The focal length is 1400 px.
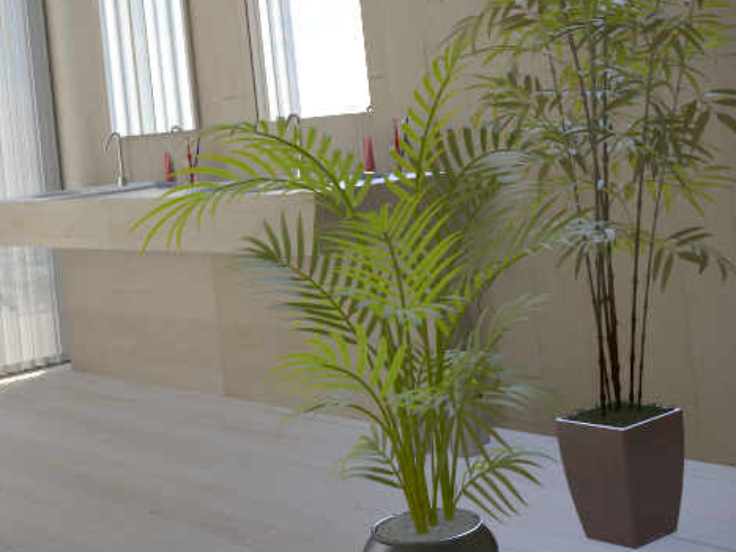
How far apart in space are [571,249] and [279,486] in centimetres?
133

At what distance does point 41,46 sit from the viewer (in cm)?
605

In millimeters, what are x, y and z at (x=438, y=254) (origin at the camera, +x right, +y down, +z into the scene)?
(130, -40, 2572)

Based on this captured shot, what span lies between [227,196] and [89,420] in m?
1.22

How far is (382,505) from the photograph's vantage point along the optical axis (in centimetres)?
363

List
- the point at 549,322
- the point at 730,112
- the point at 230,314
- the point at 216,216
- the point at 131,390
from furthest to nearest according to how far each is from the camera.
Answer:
the point at 131,390 > the point at 230,314 > the point at 216,216 > the point at 549,322 > the point at 730,112

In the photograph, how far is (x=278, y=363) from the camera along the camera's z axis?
4.91 metres

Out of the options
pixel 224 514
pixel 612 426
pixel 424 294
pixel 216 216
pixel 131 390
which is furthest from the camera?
pixel 131 390

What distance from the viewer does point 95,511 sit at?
3867mm

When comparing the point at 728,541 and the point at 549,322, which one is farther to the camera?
the point at 549,322

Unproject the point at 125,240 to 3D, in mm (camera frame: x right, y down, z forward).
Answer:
(-830, -124, 4806)

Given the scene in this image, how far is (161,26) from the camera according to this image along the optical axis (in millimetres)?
5388

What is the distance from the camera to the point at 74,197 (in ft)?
17.0

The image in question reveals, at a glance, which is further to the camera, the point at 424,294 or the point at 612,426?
the point at 612,426

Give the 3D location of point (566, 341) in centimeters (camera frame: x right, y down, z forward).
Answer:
(56, 18, 401)

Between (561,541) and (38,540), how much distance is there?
1.34 metres

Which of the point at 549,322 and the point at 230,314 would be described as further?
the point at 230,314

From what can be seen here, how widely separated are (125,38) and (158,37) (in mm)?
261

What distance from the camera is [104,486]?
4.12 m

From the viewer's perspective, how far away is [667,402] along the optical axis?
376cm

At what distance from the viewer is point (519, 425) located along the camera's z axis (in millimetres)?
4217

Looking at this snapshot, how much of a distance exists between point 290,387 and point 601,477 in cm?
192

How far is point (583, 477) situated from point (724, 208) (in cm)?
81
